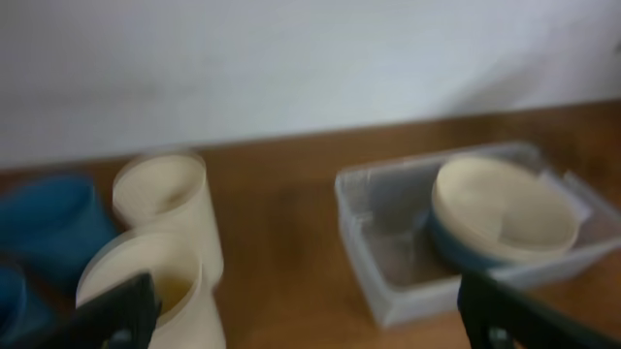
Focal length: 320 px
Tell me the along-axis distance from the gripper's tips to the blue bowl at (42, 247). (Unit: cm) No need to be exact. 14 cm ahead.
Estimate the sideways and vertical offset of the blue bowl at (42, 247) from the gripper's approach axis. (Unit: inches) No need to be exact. Aligning the claw with the blue bowl at (42, 247) in the tool frame takes 9 in to the left and 4 in down.
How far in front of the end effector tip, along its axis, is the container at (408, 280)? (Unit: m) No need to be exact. 0.25 m or so.
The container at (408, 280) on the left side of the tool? no
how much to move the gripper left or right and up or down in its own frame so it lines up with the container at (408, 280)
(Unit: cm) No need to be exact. Go 13 cm to the right and 24 cm down.
